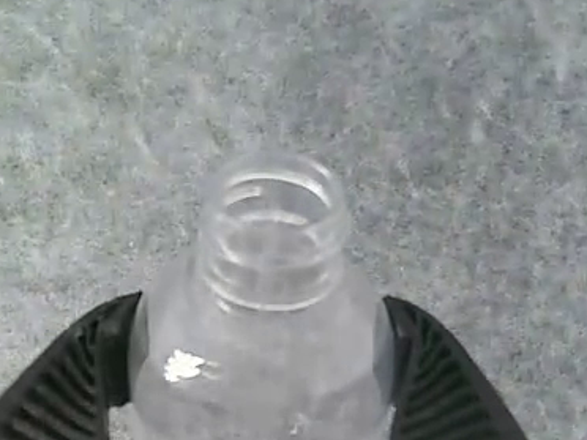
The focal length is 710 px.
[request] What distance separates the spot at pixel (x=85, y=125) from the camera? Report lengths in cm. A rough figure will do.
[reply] 21 cm
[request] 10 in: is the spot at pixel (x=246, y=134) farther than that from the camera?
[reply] no
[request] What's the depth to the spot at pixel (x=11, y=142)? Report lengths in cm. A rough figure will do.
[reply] 21 cm
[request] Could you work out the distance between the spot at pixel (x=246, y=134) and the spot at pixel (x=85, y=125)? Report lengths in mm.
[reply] 48 mm
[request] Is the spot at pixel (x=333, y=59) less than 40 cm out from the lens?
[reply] yes
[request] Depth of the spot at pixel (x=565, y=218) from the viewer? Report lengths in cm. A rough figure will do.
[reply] 22 cm
